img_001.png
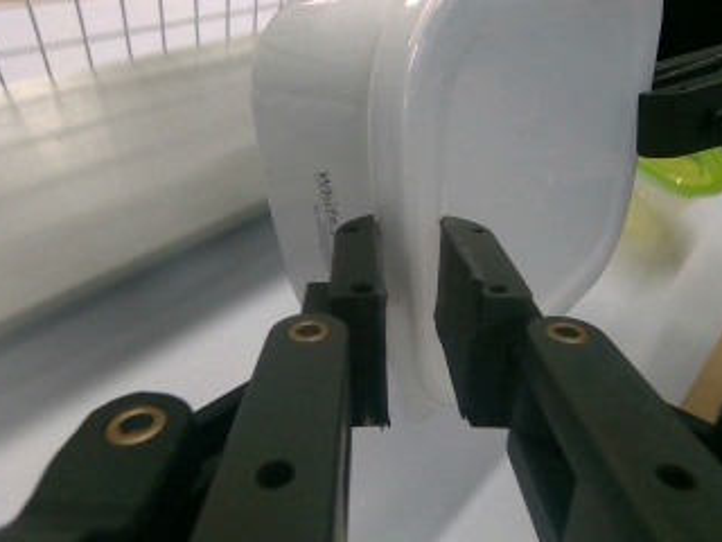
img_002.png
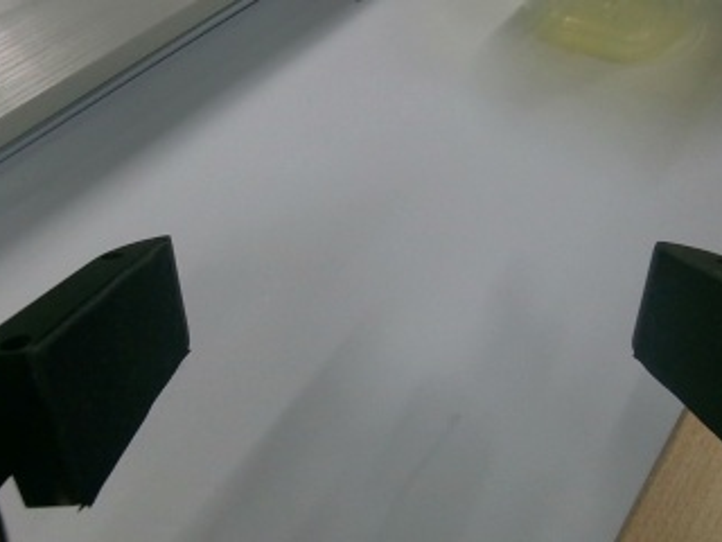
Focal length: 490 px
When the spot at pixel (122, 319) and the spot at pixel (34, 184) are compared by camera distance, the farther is the spot at pixel (34, 184).
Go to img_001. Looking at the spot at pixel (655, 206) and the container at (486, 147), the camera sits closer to the container at (486, 147).
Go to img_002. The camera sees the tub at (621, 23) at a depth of 217 millimeters.
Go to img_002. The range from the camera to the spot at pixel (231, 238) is 166 millimeters.
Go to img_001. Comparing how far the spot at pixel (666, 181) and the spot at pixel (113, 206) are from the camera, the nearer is the spot at pixel (113, 206).
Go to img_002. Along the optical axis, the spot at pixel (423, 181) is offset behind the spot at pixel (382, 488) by 53 millimeters.
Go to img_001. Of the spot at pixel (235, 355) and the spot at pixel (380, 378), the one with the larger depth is the spot at pixel (235, 355).
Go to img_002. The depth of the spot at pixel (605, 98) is 192 millimeters.
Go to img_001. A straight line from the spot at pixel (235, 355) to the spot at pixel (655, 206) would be 351 millimeters long.
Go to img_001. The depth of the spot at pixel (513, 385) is 82 millimeters.
